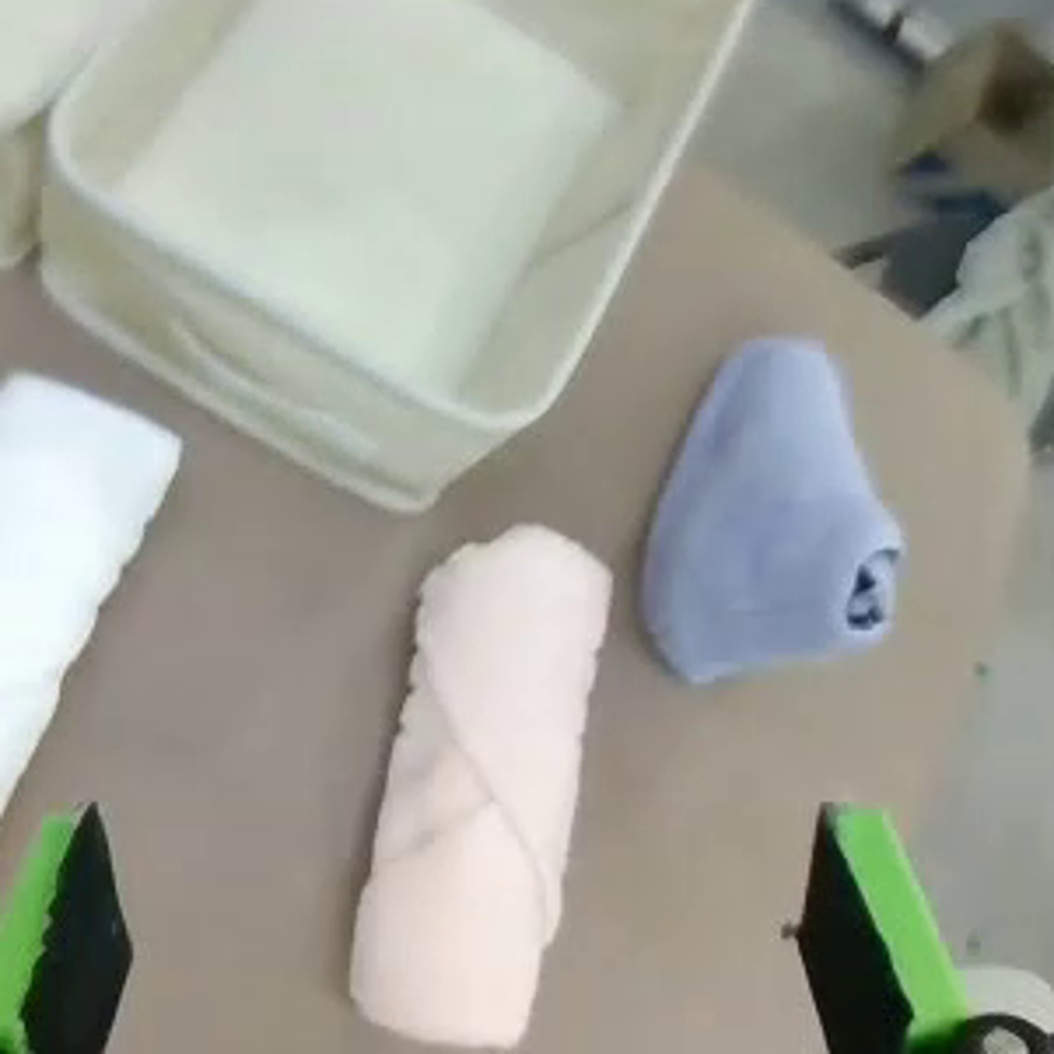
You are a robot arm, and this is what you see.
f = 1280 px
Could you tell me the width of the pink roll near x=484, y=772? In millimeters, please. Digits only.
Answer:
84
